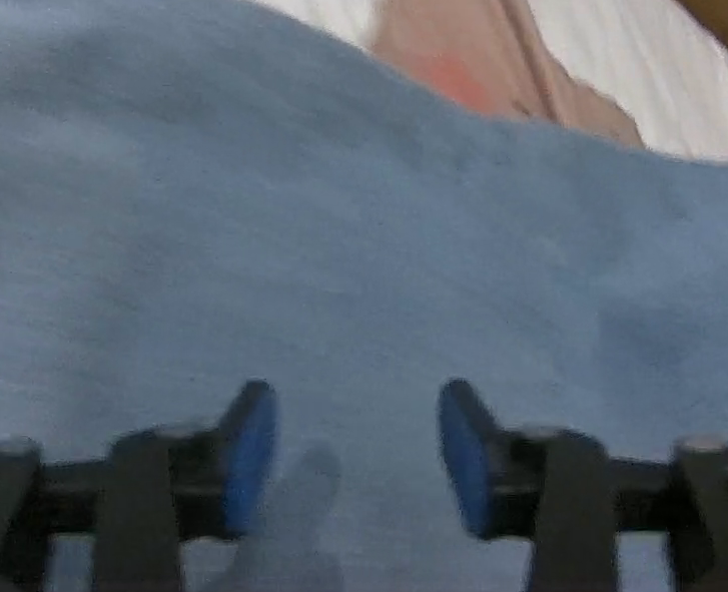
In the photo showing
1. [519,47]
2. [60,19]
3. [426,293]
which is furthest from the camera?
[519,47]

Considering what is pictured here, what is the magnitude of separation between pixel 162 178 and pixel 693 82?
36.6cm

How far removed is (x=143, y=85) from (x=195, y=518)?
0.424 ft

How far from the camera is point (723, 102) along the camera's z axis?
442mm

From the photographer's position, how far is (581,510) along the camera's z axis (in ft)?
0.278

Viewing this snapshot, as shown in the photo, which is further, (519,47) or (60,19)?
(519,47)

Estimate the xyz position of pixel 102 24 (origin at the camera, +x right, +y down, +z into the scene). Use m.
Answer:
(-0.070, -0.071, 0.181)

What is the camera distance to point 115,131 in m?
0.183

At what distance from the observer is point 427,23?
0.977 feet

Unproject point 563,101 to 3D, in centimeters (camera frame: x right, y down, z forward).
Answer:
(9.5, -9.1, 33.6)

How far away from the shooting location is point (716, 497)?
0.274 feet

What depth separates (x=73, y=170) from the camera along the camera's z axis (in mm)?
174

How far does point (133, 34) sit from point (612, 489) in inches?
6.51

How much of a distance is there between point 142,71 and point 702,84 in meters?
0.377

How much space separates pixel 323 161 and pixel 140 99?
0.059 meters

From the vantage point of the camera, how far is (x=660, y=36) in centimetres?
41.7

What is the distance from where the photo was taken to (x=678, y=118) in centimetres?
39.7

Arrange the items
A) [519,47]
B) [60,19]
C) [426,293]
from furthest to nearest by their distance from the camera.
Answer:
[519,47], [426,293], [60,19]

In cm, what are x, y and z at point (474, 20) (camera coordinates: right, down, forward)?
(5.0, -12.3, 31.6)

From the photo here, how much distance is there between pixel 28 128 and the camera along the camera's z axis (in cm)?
16.9
